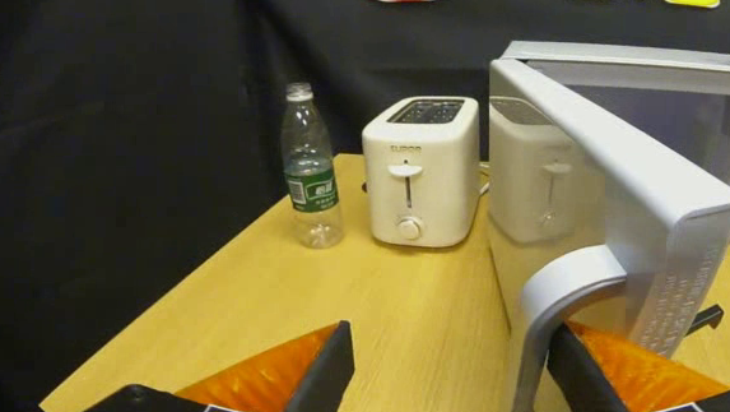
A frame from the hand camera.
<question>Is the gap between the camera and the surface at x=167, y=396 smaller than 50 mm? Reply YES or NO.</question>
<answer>NO</answer>
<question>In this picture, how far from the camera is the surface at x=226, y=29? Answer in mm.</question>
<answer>Close to 718 mm.</answer>
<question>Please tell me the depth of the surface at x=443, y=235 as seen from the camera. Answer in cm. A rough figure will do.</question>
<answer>46 cm from the camera.</answer>
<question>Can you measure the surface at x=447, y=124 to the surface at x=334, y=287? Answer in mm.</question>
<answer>~237 mm</answer>
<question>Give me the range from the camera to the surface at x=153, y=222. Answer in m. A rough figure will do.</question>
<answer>The depth is 0.73 m.</answer>
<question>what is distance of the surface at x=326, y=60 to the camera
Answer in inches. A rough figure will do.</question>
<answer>It's roughly 30 in from the lens.</answer>
